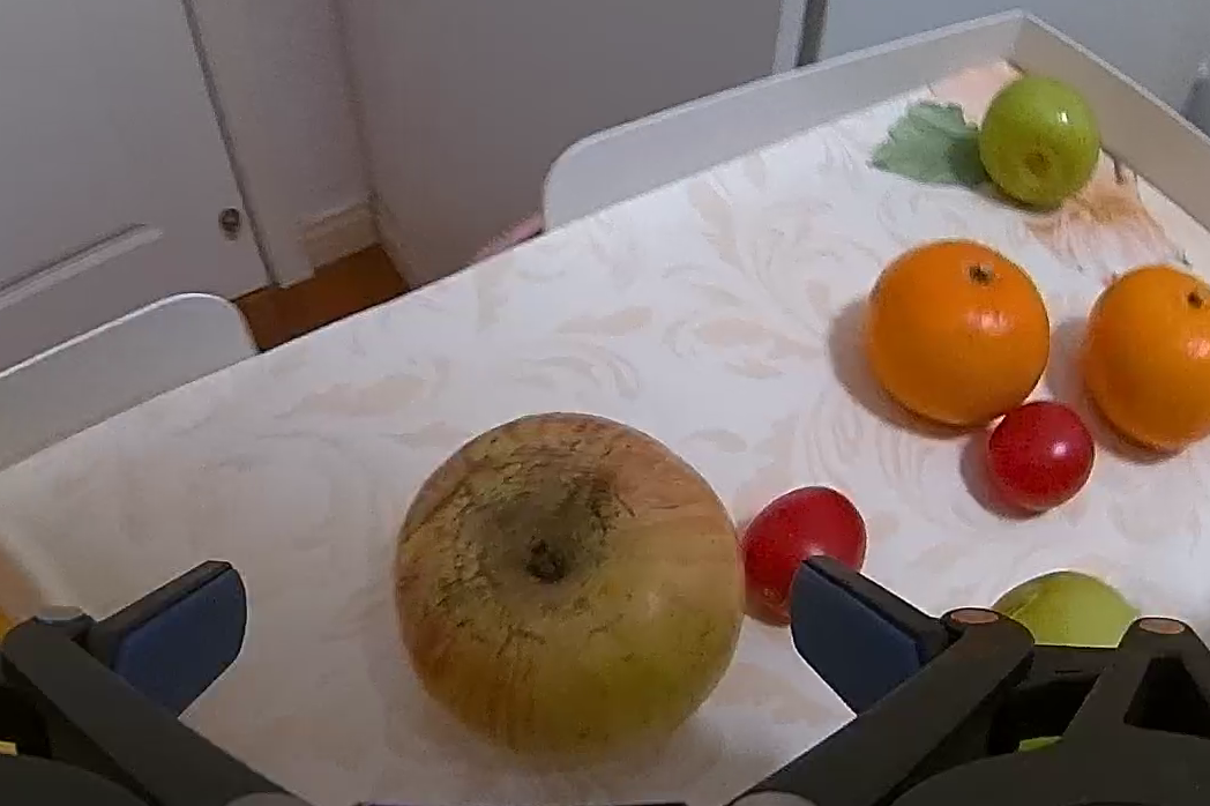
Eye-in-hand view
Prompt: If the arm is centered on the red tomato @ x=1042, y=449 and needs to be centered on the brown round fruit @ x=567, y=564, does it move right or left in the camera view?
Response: left

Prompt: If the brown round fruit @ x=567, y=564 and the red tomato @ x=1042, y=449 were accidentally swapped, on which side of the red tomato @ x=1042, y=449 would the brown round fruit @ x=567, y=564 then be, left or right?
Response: right

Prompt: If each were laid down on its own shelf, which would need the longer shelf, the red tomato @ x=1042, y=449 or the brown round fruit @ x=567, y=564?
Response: the brown round fruit

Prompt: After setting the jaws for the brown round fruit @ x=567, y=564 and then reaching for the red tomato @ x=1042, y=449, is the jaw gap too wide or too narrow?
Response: too wide

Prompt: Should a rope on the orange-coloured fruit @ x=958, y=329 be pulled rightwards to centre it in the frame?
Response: no

